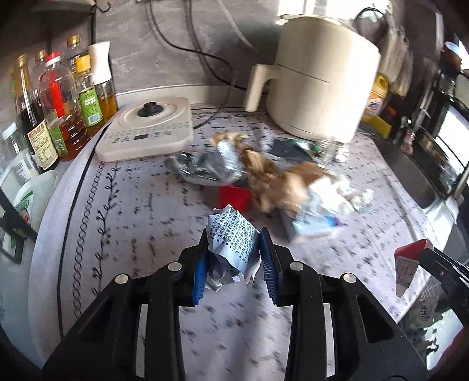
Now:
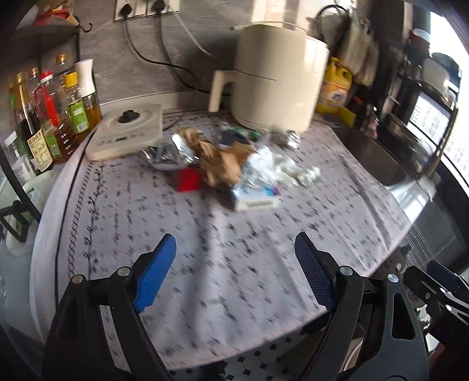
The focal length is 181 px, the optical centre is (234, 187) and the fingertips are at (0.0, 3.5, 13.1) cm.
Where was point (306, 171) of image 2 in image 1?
[360, 193]
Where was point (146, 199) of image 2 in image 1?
[174, 222]
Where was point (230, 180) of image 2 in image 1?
[290, 207]
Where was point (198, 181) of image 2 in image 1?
[247, 205]
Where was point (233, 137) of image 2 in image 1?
[292, 149]
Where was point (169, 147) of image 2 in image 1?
[209, 155]
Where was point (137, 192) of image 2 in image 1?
[162, 210]
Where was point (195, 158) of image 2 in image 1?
[242, 174]
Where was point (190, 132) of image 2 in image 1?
[234, 136]
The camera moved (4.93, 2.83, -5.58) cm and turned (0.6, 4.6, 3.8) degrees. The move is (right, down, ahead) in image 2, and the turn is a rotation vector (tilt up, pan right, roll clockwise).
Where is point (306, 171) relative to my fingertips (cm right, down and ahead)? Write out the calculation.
Match in image 1: (360, 193)
Lens distortion: too large to triangulate
Depth: about 29.4 cm
Right of the camera: about 12.4 cm
Down from the camera: about -2.9 cm
From the fingertips = (right, down, depth) - fingertips = (12.4, -2.9, 29.4) - (0.0, 3.5, 13.1) = (12.4, -6.4, 16.3) cm
Between the fingers? no
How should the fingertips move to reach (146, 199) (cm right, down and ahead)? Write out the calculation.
Match in image 1: (174, 222)
Lens distortion: small
Corrected for the turn = (174, 222) rotated by (-0.6, -4.6, -3.8) degrees = (160, 230)
Disparity in y = 230 - 199 = 31 px
Pixels from centre = 230 - 187 = 43 px
Depth = (focal length * move down - pixels from centre * move ahead) / disparity = (181 * 2.83 - 43 * (-5.58)) / 31 = (512.23 - (-239.94)) / 31 = 752.17 / 31 = 24.3 cm
Right of the camera: about -12.9 cm
Down from the camera: about 1.7 cm
From the fingertips = (right, down, depth) - fingertips = (-12.9, 1.7, 24.3) - (0.0, 3.5, 13.1) = (-12.9, -1.8, 11.2) cm
Between the fingers? no
